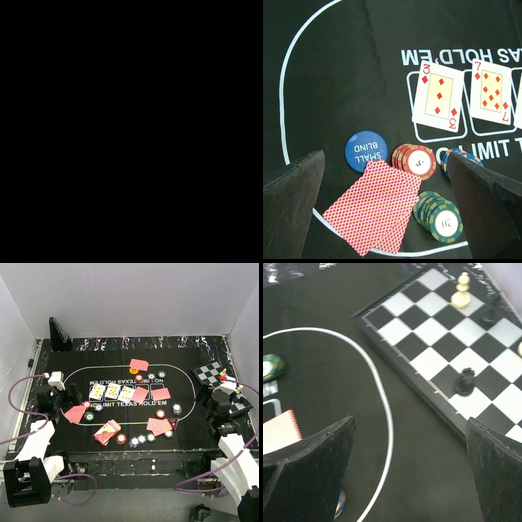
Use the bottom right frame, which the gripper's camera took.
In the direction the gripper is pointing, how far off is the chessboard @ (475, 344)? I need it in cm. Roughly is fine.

15 cm

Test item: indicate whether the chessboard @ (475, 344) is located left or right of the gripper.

right

